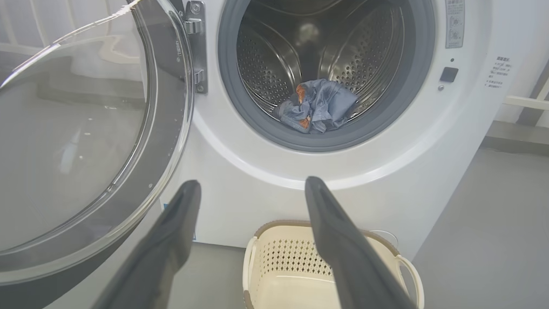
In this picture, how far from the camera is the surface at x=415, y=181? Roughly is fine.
516 millimetres
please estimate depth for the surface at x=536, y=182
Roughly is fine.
1112 millimetres
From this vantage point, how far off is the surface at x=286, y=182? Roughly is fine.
541 millimetres
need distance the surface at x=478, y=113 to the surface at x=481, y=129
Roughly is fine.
34 millimetres
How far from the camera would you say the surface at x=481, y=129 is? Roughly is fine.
457 millimetres
